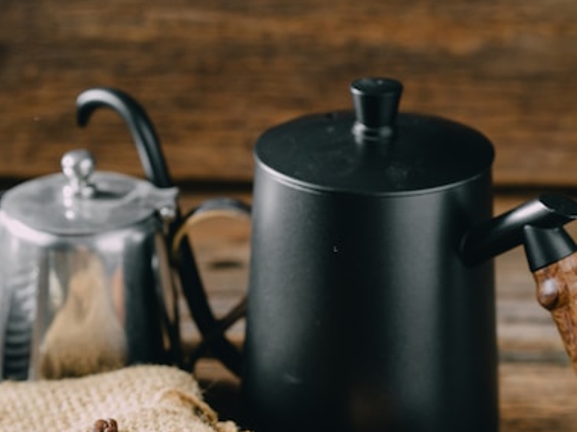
Operator: Can you measure the kettle lid at pixel column 374, row 148 to the black kettle body at pixel column 371, row 286 in centimetres? Number only.
Robot: 5.5
Operator: What's the camera depth reading for the kettle lid at pixel column 374, row 148 in centimetres? Number only.
Robot: 81.3
Operator: Which is at a greater distance from the camera, the spot at column 527, row 420 or the black kettle body at pixel column 371, row 286?
Robot: spot at column 527, row 420
Operator: Less than 180 cm from the camera: is that where the spot at column 11, row 408 is? Write 1 for yes and 0 for no.
Robot: 1
Operator: The spot at column 382, row 156 is how far from the camera in centimetres? Number only.
Robot: 80.8
